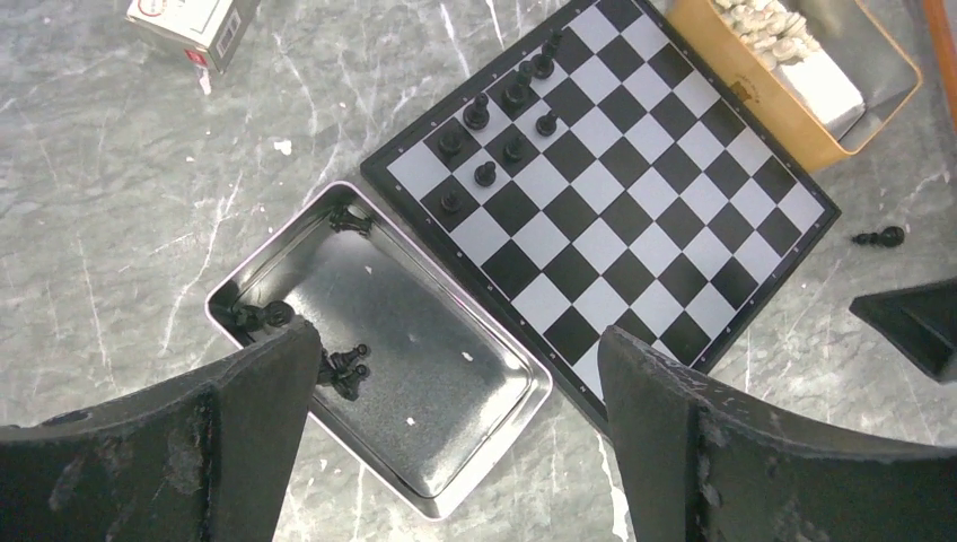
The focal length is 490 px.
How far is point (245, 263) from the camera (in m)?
0.28
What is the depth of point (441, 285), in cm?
34.8
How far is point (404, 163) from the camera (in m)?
0.35
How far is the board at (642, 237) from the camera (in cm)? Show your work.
Real span ≈ 28.2 cm
Endpoints: (485, 67), (735, 338)
Span in the image = sqrt((735 - 485)^2 + (338 - 67)^2) = 369 px
Depth = focal length * real span / span in the image = 490 * 28.2 / 369 = 37.4 cm
